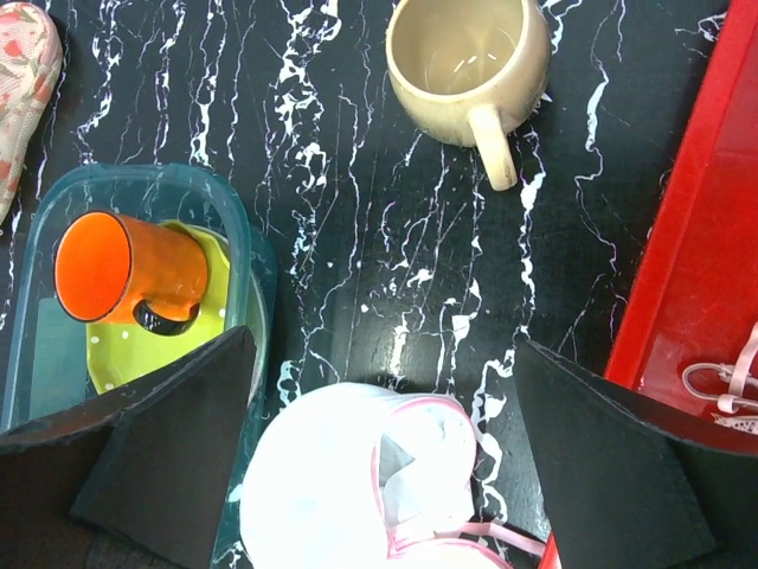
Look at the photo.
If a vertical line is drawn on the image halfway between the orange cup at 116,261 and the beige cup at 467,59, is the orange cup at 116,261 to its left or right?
left

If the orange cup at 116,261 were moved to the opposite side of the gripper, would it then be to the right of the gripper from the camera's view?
yes

